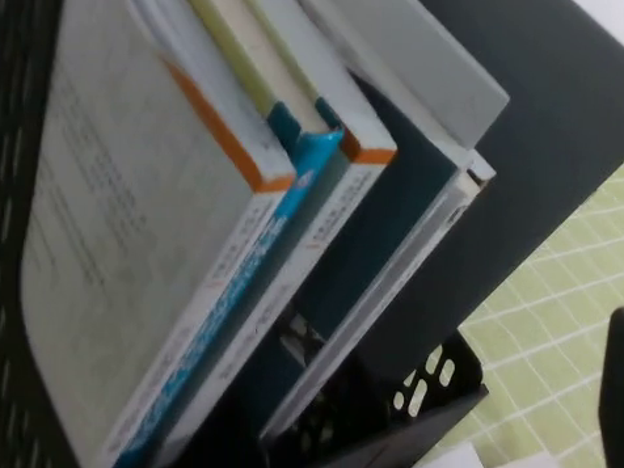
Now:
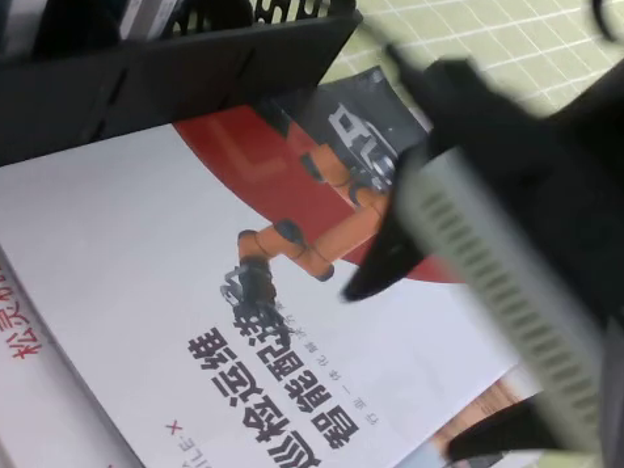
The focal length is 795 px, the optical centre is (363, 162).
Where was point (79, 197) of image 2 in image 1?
out of view
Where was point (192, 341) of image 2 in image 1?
out of view
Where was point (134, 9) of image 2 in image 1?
[273, 422]
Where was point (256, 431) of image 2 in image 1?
out of view
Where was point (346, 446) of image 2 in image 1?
out of view
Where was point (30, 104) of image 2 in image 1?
out of view
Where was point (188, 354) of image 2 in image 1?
out of view
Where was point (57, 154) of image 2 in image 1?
out of view
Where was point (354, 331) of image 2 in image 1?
out of view
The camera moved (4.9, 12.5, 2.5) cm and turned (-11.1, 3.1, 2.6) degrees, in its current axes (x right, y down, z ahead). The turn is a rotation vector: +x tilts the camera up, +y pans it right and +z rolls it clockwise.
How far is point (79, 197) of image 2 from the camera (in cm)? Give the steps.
Match in image 1: out of view, so can't triangulate
Depth ≈ 38.9 cm
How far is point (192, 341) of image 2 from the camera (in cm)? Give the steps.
Match in image 1: out of view, so can't triangulate
Depth ≈ 37.2 cm
